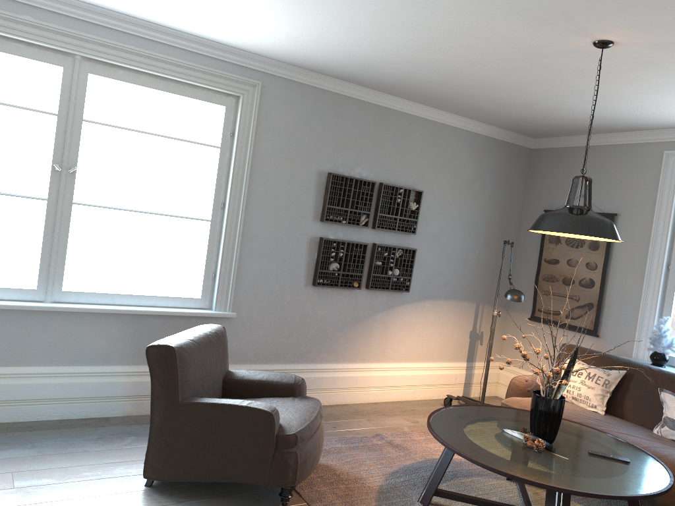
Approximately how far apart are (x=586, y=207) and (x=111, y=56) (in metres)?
3.14

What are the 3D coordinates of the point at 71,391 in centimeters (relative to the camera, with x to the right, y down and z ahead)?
(-180, 97, 396)

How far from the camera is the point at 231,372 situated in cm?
379

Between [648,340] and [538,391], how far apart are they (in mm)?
2133

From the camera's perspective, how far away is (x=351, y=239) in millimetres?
5092

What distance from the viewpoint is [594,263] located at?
17.7 ft

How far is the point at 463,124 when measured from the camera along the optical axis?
18.4ft

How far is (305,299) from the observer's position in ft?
16.1

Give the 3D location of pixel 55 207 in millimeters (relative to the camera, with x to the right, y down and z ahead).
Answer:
(-1864, -274, 3866)

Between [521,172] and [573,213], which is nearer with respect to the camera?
[573,213]

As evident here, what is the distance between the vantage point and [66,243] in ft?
12.9

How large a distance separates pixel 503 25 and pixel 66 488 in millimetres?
3368

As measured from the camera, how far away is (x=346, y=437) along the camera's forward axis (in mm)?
4219

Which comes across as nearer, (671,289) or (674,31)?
(674,31)

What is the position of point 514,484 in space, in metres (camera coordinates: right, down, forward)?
(1.17, 1.55, 3.85)

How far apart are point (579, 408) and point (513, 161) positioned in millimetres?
2693

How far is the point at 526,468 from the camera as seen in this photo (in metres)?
2.86

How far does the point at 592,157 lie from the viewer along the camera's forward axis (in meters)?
5.58

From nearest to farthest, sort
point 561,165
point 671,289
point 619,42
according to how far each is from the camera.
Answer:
1. point 619,42
2. point 671,289
3. point 561,165

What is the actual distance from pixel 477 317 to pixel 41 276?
4052mm

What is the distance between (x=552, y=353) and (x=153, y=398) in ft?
13.3

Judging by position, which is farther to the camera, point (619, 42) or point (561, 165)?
point (561, 165)

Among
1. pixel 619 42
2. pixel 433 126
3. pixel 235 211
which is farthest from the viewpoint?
pixel 433 126
